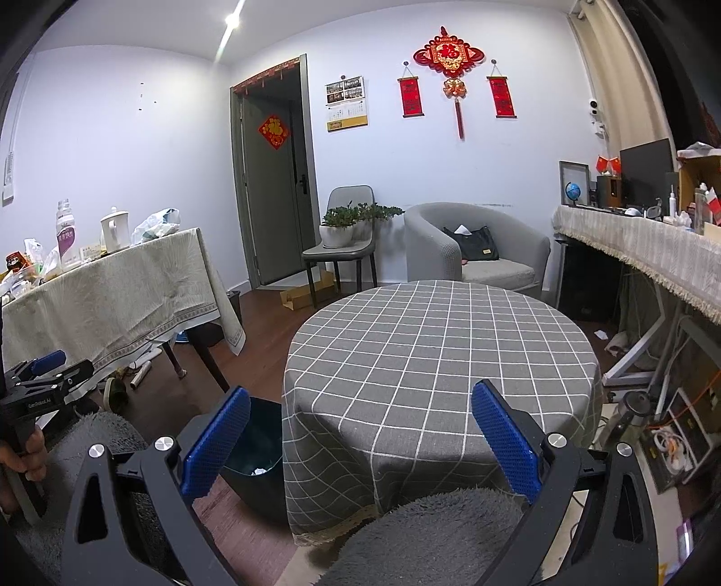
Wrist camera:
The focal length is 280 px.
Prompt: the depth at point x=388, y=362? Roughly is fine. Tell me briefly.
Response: 36 centimetres.

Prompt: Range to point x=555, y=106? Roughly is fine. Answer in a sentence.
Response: It's about 112 centimetres away.

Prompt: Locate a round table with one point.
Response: x=433, y=343

